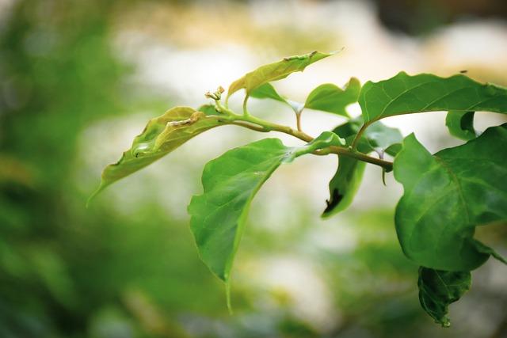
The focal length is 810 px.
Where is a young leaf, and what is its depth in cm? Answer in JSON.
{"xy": [238, 195], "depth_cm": 36.4}
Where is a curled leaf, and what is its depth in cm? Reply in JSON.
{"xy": [158, 141], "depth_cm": 37.5}
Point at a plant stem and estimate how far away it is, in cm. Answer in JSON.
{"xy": [296, 134], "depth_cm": 40.0}
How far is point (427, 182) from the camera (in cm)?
35.0
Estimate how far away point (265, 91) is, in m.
0.44
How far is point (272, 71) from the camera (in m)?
0.39
